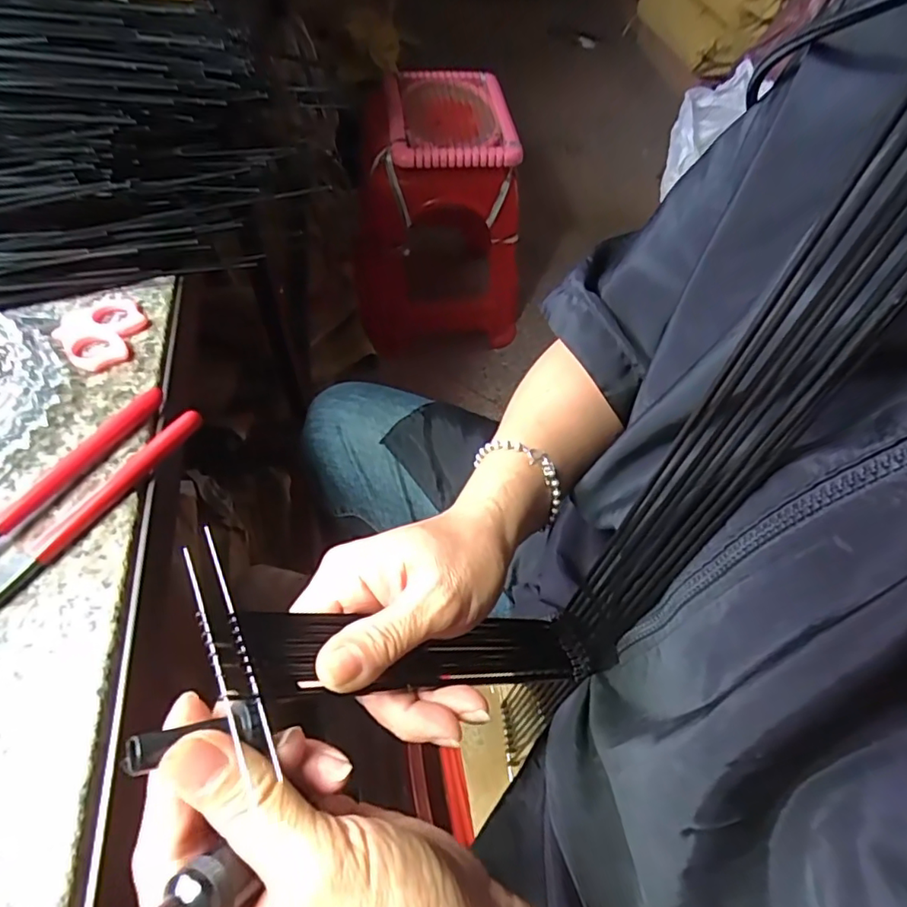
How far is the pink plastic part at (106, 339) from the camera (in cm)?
36.4
